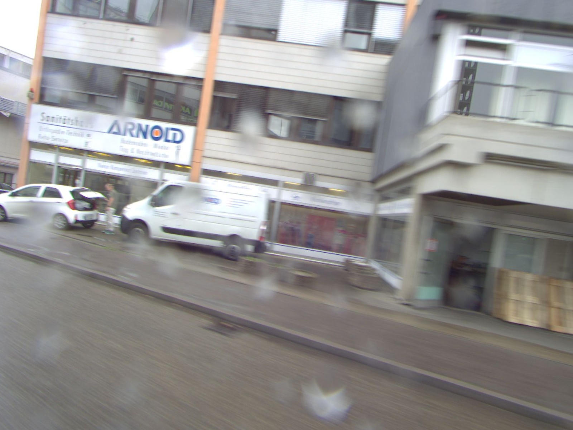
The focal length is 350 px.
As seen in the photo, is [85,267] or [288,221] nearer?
[85,267]

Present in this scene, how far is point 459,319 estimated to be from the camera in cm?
802

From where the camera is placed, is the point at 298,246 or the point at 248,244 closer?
the point at 248,244

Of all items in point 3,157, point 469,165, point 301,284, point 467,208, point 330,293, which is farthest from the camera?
point 3,157

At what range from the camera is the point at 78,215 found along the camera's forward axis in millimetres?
12192

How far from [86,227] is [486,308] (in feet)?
44.6

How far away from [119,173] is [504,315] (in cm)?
1423

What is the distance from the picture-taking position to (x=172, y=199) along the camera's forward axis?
1142 centimetres

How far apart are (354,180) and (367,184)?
53cm

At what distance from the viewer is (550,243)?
8984 mm

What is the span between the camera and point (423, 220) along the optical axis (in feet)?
28.3

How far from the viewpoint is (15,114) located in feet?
96.9

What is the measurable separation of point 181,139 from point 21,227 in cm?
632

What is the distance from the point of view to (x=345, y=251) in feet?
48.0

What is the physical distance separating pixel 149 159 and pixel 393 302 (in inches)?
427

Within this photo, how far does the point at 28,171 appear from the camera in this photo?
1490cm

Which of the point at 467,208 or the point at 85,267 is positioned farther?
the point at 467,208

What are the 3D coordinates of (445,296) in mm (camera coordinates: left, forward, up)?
(-4890, 10978, -2416)

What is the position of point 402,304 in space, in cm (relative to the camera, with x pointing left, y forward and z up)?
(-283, 864, -210)

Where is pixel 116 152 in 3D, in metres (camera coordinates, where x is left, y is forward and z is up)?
(6.98, 14.42, 2.48)

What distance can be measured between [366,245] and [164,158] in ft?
28.9

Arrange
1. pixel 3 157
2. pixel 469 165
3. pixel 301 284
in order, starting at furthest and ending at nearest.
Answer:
pixel 3 157 → pixel 301 284 → pixel 469 165

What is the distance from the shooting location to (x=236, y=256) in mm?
11327
